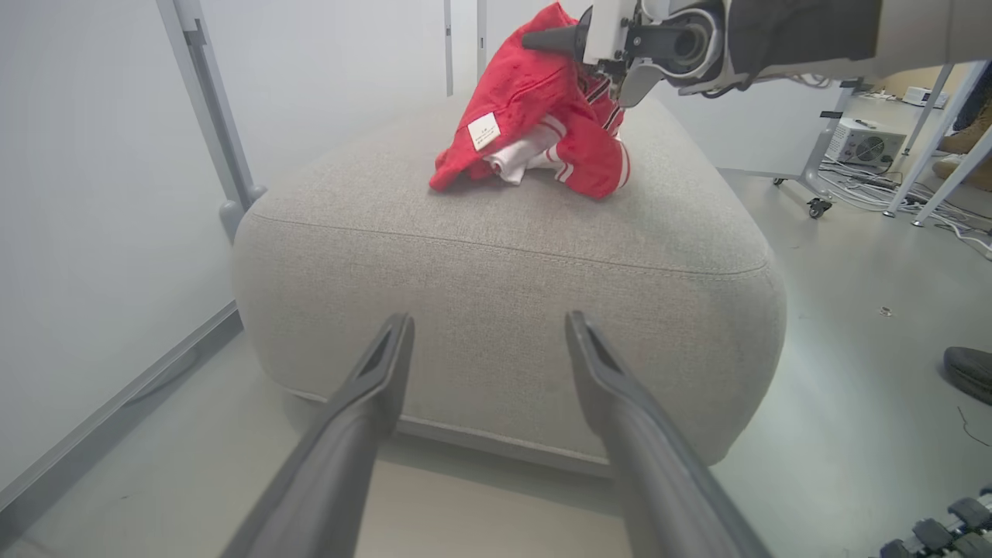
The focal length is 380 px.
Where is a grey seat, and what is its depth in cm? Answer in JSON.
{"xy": [504, 256], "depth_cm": 31.4}
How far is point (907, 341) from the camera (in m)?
0.731
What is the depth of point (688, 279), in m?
0.294
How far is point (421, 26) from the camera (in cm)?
114.9
